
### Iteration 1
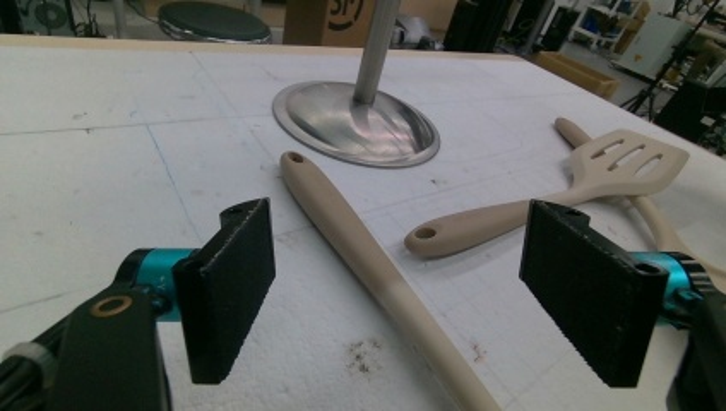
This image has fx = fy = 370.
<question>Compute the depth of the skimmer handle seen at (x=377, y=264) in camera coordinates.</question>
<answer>About 17.8 centimeters</answer>
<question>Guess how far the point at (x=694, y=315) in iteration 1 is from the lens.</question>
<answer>About 6.5 centimeters</answer>
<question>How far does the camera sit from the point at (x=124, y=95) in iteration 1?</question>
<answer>About 27.0 centimeters</answer>

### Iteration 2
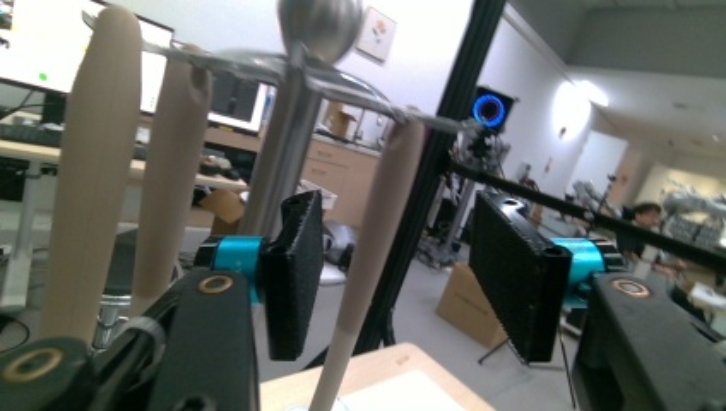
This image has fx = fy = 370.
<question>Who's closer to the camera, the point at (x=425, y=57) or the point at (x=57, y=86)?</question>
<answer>The point at (x=57, y=86)</answer>
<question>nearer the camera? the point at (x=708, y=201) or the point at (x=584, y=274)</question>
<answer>The point at (x=584, y=274)</answer>
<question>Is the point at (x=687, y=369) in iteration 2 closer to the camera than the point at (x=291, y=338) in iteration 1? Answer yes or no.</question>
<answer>Yes</answer>
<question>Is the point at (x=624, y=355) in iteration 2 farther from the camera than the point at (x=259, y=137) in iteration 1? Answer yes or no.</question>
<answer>No</answer>
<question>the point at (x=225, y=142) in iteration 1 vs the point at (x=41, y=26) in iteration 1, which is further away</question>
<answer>The point at (x=41, y=26) in iteration 1</answer>
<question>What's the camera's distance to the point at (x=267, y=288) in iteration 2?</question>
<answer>About 8.0 centimeters</answer>
